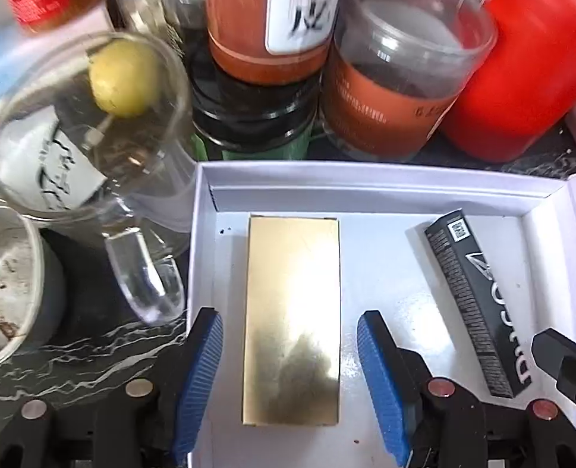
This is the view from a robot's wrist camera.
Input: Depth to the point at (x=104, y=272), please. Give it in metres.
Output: 0.205 metres
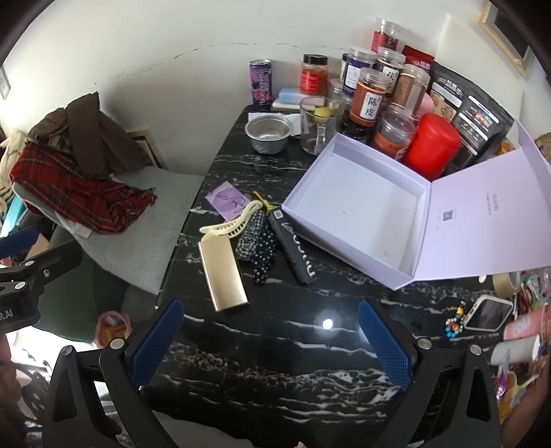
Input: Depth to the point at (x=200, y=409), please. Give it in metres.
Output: 0.223 metres
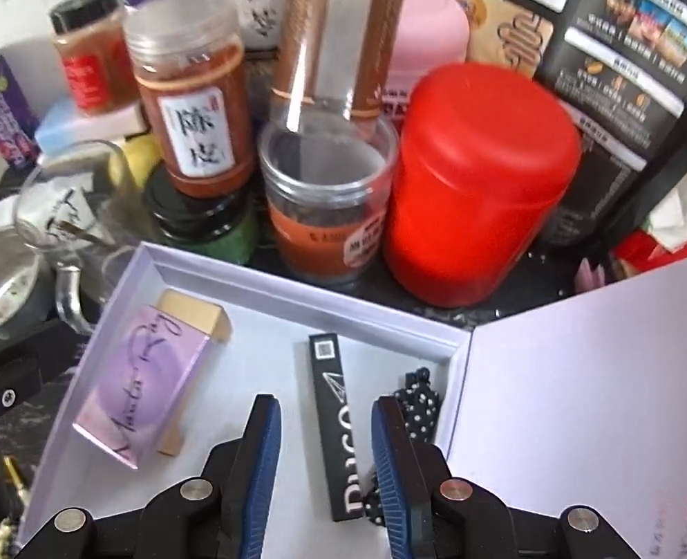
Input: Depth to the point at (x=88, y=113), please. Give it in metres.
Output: 0.311 metres
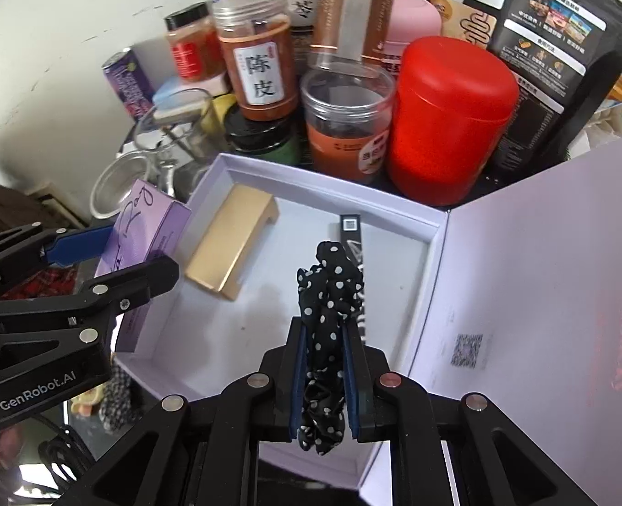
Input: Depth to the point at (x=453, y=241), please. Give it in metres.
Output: 0.189 metres
